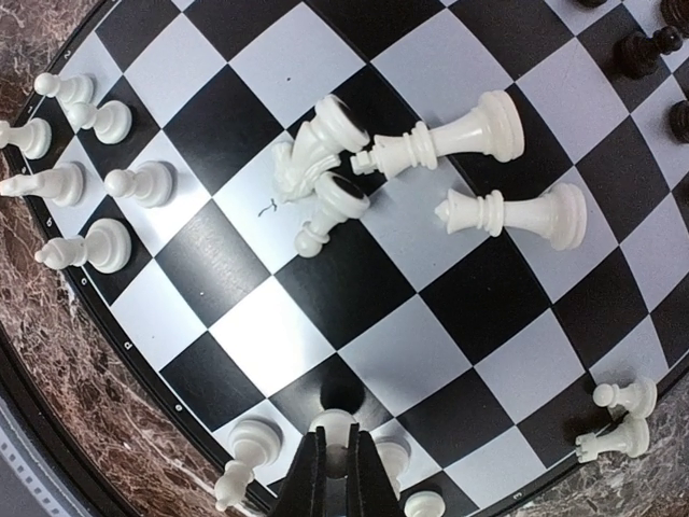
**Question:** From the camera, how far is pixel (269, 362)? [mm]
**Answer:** 119 mm

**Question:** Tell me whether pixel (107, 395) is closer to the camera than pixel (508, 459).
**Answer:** no

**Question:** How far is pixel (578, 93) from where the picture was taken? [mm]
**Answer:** 92 mm

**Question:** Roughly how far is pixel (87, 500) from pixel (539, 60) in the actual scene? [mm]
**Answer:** 339 mm

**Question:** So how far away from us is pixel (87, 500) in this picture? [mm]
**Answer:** 178 mm

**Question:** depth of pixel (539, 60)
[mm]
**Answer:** 92 mm

